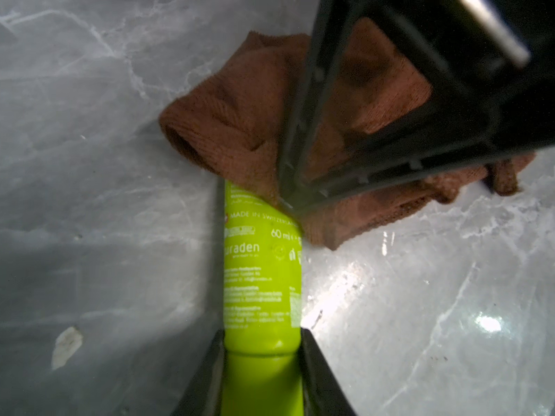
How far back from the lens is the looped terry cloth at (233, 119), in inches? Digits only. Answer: 3.6
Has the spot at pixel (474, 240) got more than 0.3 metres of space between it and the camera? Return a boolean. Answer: False
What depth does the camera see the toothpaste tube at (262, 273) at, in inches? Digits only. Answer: 3.4
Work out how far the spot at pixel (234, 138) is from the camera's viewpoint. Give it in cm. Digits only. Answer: 9.1
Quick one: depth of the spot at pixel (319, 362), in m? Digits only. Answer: 0.076
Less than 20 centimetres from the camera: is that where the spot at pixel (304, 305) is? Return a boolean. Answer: True
